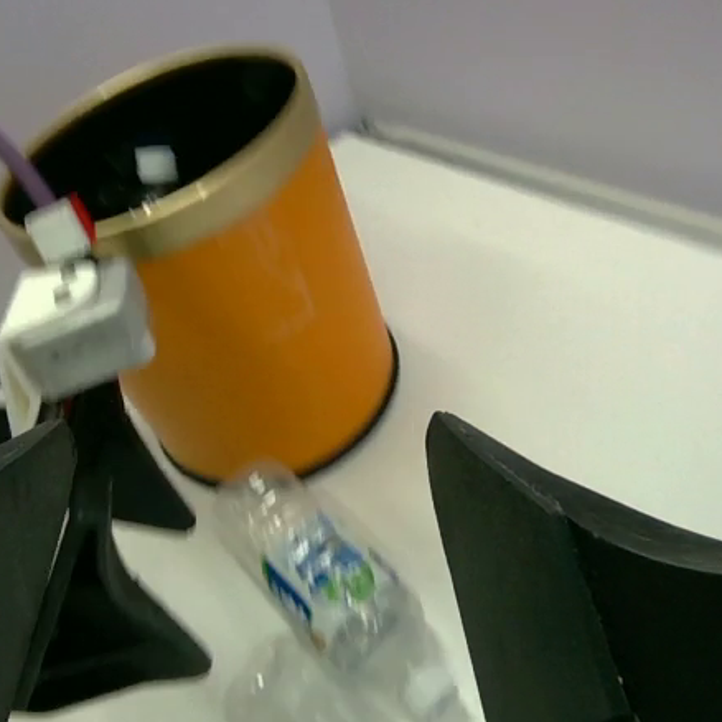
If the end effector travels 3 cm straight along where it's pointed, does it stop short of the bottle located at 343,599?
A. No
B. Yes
B
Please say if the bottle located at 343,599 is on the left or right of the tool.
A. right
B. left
A
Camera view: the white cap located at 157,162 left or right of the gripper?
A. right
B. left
B
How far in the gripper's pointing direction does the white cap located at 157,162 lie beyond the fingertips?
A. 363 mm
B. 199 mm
A
